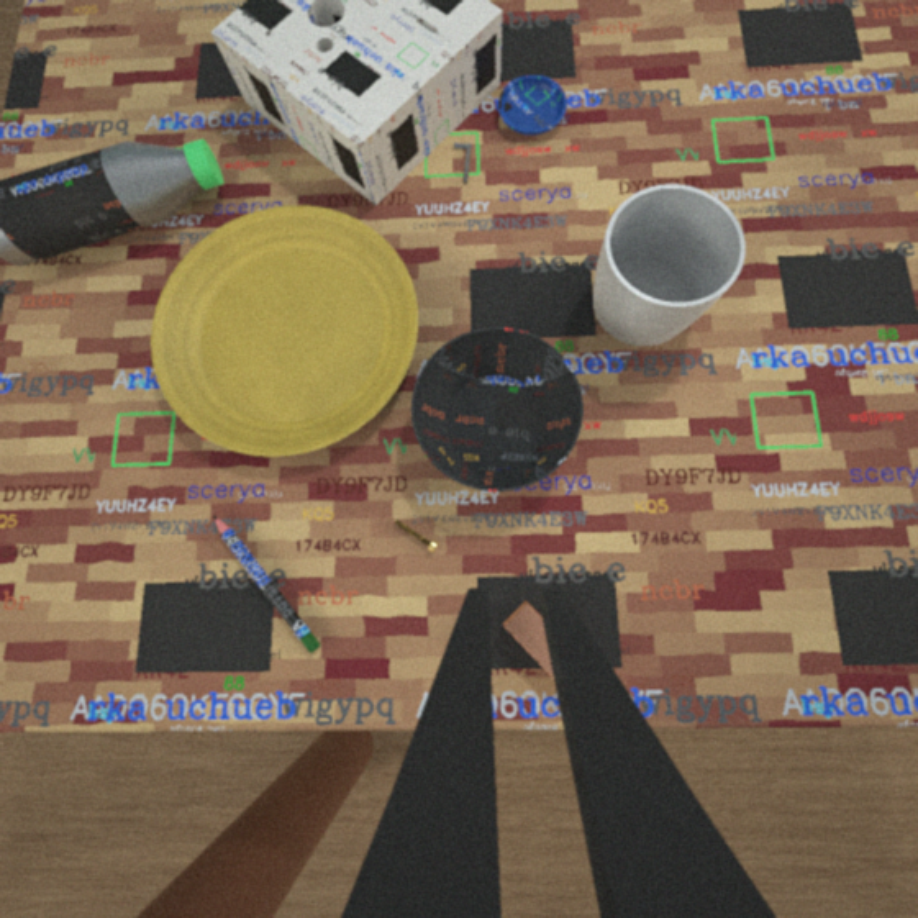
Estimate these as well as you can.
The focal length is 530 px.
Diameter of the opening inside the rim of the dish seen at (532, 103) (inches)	1.9
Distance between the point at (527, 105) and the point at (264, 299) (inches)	9.9
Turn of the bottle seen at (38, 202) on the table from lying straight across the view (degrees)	18
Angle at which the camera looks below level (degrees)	78
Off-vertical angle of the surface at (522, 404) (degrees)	90
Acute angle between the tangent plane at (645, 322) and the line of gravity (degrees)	4
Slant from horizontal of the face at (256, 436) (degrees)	29
